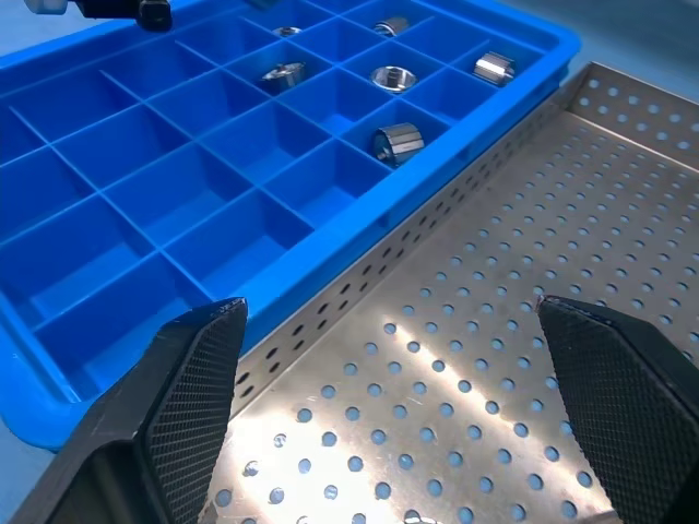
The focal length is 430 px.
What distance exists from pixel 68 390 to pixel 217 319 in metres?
0.100

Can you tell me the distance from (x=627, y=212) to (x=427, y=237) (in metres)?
0.152

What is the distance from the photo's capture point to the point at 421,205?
0.752 ft

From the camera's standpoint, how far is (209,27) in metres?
0.322

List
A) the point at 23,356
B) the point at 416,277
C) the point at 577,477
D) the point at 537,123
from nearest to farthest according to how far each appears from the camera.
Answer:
the point at 23,356 < the point at 577,477 < the point at 416,277 < the point at 537,123

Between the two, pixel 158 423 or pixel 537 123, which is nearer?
pixel 158 423

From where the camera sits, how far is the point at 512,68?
32.1cm

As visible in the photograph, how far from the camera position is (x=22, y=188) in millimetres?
233

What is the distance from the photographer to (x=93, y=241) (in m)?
0.226

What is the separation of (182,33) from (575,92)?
0.302 metres

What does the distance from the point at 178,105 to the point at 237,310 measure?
0.232 m

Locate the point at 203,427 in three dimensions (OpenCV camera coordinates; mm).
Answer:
(-24, 29, 74)

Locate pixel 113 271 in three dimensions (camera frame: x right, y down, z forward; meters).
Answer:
(-0.124, 0.005, 0.230)

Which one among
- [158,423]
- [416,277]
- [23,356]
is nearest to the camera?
[158,423]

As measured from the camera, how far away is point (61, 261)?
21.9 centimetres

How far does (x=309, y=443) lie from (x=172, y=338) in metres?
0.140

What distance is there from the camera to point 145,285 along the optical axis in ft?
0.664

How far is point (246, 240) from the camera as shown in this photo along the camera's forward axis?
243 mm

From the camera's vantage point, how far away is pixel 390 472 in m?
0.190

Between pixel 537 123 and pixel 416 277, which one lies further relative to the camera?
pixel 537 123

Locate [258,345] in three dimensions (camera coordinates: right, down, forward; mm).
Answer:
(-35, 34, 175)

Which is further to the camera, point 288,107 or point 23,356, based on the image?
point 288,107

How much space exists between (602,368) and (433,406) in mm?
140
